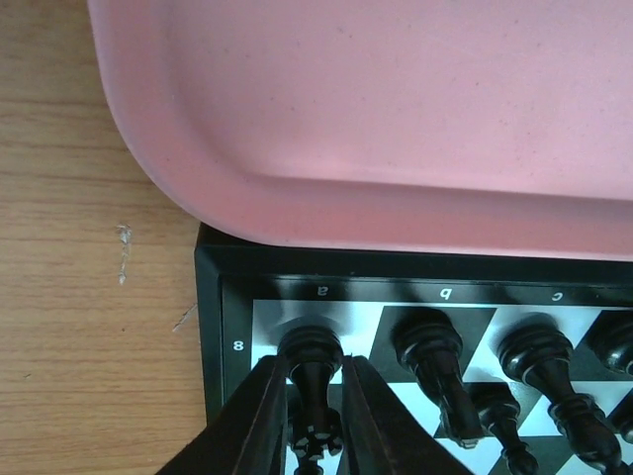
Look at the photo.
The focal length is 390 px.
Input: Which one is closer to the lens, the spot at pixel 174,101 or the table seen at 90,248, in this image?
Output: spot at pixel 174,101
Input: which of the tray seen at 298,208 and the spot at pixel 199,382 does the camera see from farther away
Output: spot at pixel 199,382
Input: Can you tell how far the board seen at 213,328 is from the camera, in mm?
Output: 98
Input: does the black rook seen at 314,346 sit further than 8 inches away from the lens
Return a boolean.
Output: false
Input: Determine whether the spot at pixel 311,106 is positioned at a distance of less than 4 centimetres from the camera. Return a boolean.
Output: false
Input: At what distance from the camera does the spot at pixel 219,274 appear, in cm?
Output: 8.9
